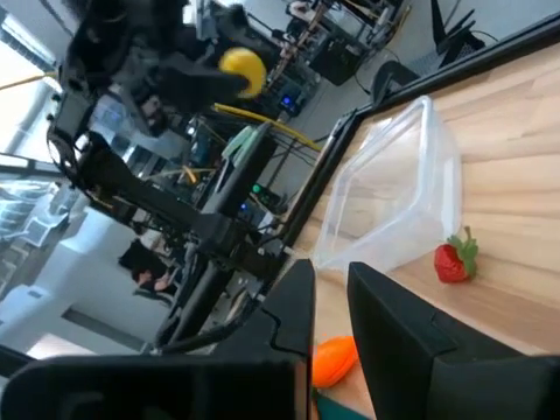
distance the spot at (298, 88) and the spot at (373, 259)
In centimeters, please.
About 497 cm.
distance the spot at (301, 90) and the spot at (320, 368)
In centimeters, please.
About 502 cm.
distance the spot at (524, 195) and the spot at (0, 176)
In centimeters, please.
About 365 cm.
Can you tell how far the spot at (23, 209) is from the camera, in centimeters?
About 392 cm.
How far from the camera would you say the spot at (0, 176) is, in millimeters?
About 3023 mm.
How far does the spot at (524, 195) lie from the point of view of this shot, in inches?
About 12 in.
